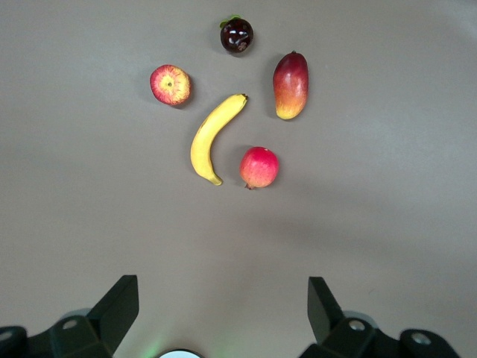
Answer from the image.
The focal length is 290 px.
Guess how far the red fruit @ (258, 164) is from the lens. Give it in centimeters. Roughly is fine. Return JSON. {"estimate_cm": 55}
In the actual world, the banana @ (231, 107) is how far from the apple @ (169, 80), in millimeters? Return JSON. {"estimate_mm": 124}
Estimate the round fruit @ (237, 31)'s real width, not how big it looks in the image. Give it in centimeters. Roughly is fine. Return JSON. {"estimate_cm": 6}
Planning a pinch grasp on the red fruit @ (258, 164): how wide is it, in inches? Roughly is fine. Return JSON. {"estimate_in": 3}
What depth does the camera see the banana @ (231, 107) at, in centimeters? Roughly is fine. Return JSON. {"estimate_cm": 56}
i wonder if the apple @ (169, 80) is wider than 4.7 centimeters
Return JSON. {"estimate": true}
